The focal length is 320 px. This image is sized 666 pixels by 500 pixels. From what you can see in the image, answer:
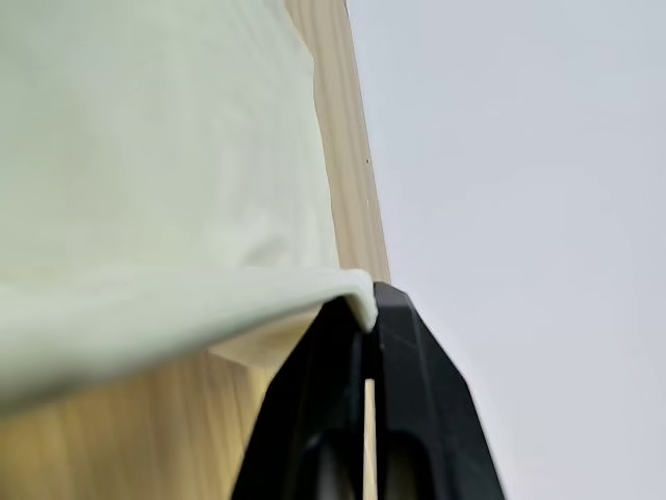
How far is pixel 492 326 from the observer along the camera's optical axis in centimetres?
57.6

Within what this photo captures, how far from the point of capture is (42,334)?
0.302ft

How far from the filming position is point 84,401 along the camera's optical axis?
0.11m

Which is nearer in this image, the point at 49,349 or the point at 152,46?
the point at 49,349

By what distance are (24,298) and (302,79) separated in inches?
11.92

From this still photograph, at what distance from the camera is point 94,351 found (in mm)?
109

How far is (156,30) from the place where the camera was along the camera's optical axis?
0.16 meters

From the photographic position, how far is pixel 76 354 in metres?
0.10

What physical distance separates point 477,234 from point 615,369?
12.65 inches

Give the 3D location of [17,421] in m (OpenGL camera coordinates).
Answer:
(-0.106, -0.051, -0.102)

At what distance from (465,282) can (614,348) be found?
0.26 meters

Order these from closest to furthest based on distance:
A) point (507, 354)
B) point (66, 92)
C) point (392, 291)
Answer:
point (392, 291), point (66, 92), point (507, 354)

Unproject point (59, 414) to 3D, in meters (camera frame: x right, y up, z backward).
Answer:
(-0.094, -0.050, -0.106)

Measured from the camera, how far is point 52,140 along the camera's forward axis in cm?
11.1

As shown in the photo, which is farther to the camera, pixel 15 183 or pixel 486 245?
pixel 486 245

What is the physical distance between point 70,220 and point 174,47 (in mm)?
112

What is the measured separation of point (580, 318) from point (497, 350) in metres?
0.15

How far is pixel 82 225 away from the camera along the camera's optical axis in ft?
0.39

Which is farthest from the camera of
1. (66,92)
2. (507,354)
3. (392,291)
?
(507,354)

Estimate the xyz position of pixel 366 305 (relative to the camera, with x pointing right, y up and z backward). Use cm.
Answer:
(0.7, -0.8, -7.0)

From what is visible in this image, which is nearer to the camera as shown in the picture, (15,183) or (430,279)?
(15,183)

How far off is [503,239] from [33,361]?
634 mm

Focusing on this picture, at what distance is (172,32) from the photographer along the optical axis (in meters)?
0.17
